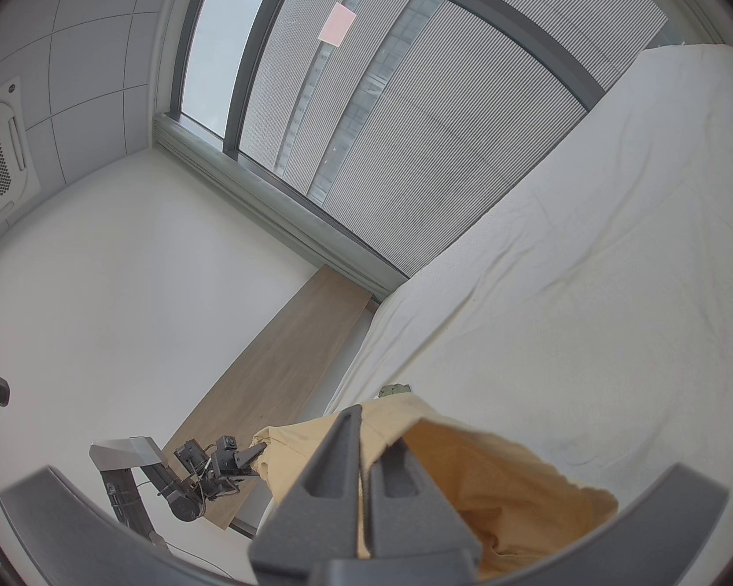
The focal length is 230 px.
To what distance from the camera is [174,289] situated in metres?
1.011

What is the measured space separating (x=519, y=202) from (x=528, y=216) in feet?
0.480

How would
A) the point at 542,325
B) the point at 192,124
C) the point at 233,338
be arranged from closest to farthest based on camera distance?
the point at 542,325
the point at 233,338
the point at 192,124

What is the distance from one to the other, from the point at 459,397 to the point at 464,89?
1188 millimetres

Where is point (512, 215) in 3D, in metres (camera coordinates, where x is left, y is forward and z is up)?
(-0.487, 0.660, 0.255)

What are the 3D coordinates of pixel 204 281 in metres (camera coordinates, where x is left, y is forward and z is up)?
(0.921, 1.126, 0.062)

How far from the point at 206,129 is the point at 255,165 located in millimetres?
645

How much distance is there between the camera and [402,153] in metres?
1.063

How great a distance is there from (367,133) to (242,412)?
1.486 meters

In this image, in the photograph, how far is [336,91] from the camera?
3.125ft

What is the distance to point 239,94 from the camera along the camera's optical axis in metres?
1.050

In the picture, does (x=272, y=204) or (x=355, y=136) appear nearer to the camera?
(x=355, y=136)

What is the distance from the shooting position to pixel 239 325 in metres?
1.117

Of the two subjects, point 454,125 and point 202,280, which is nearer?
point 454,125

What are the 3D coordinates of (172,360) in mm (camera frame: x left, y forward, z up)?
(914, 846, -325)

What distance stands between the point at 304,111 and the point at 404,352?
1385 millimetres

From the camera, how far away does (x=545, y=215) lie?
482 mm

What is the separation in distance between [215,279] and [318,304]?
63.0 cm

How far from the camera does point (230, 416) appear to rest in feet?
2.688

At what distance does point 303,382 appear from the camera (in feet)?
3.446

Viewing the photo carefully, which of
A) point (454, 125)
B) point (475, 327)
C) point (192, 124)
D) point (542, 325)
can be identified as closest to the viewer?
point (542, 325)

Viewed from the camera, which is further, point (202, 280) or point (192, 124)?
point (192, 124)

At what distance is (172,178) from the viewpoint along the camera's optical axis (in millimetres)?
1325
